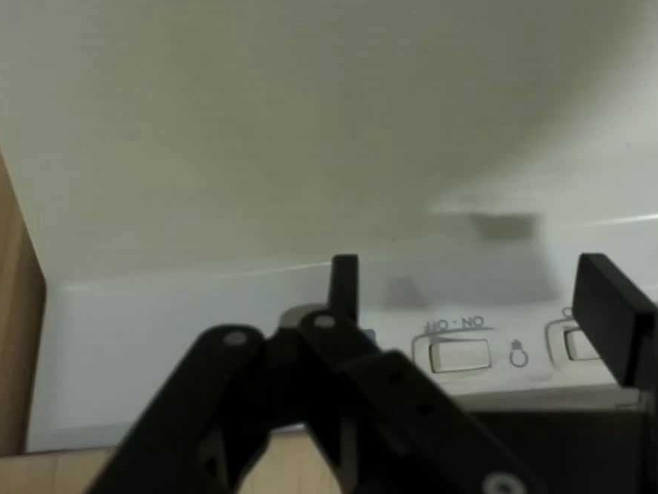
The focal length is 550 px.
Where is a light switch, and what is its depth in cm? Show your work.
Location: (460, 355)
Opposite edges: (430, 355), (489, 355)
Apparent size = 489 − 430 = 59 px
Real size ≈ 2.1 cm
Distance from the camera = focal length × real size / apparent size = 550 × 2.1 / 59 = 19.6 cm
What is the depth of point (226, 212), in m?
0.20
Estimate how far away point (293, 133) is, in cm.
17.4
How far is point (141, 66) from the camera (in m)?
0.16
